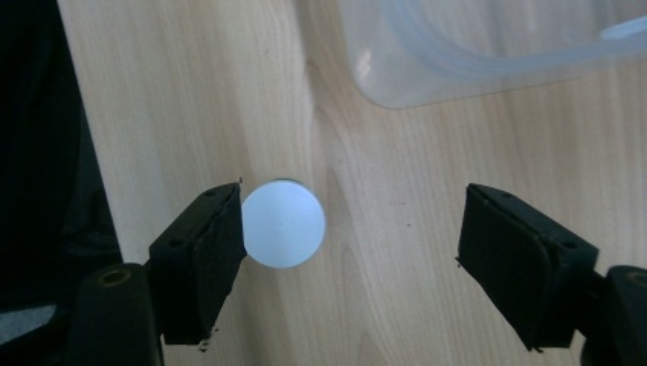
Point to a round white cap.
x=281, y=224
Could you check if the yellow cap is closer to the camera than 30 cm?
No yellow cap in view, so I can't say.
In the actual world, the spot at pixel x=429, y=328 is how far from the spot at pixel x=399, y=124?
13.5 cm
